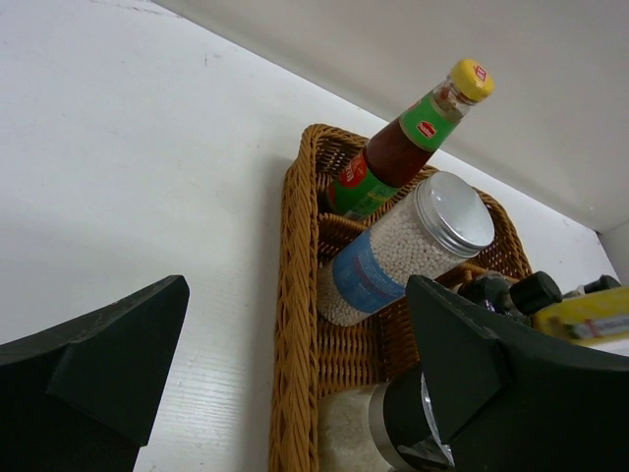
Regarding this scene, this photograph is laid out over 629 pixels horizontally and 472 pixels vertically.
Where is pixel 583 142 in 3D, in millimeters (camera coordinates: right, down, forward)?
(458, -165, 628)

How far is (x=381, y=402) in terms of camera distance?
0.684 feet

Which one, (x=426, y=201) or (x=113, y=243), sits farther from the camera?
(x=113, y=243)

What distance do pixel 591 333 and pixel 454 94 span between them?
0.183 meters

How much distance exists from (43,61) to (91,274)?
0.217 metres

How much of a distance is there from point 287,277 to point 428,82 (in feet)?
1.338

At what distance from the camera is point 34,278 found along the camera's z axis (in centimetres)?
25.0

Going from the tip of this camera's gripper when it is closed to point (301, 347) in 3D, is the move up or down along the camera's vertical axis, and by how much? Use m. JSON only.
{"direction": "down", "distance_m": 0.053}

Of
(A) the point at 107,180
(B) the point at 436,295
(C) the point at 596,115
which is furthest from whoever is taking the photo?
(C) the point at 596,115

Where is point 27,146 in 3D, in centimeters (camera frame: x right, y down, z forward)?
(-21.7, -7.4, 29.3)

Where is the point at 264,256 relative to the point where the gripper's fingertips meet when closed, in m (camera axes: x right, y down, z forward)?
(-0.034, -0.003, 0.198)

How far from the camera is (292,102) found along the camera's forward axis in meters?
0.491

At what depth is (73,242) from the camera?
273mm

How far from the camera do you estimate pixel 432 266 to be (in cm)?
24.8

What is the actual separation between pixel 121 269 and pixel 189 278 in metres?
0.049

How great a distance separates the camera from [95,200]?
0.976ft

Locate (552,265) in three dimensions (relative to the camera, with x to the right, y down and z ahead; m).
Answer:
(0.392, 0.039, 0.605)

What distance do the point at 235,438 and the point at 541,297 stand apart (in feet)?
0.748

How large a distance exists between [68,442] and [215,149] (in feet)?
1.103

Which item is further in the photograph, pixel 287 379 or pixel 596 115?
pixel 596 115

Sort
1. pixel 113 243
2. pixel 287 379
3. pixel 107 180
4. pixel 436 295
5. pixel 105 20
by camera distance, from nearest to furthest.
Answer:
pixel 436 295 < pixel 287 379 < pixel 113 243 < pixel 107 180 < pixel 105 20

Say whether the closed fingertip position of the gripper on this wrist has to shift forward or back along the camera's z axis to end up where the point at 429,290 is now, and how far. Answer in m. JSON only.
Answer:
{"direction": "back", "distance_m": 0.028}

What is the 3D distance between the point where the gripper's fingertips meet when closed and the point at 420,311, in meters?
0.048

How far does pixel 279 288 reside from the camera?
326mm

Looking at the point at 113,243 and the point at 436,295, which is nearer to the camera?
the point at 436,295

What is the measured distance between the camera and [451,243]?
231 millimetres

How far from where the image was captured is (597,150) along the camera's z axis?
2.106 ft
